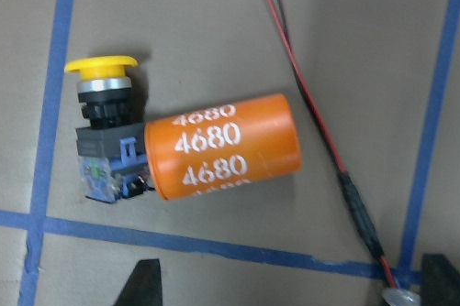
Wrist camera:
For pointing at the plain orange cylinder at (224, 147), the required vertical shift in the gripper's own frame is up.
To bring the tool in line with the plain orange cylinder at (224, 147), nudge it left.
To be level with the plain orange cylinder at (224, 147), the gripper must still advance 2.7 inches.
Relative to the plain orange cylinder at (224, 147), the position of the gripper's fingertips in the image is lower.
